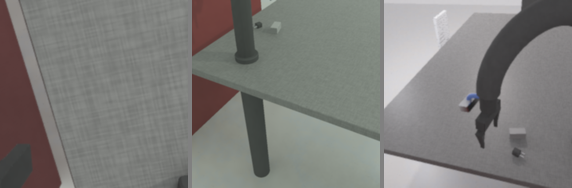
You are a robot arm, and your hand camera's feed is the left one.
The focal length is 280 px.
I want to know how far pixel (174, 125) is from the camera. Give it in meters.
About 0.221 meters
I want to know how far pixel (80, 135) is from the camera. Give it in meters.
About 0.235 meters
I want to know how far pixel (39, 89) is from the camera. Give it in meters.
About 1.019 meters
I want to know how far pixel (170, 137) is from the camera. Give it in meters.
About 0.224 meters
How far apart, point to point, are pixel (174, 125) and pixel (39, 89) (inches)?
About 32.9 inches
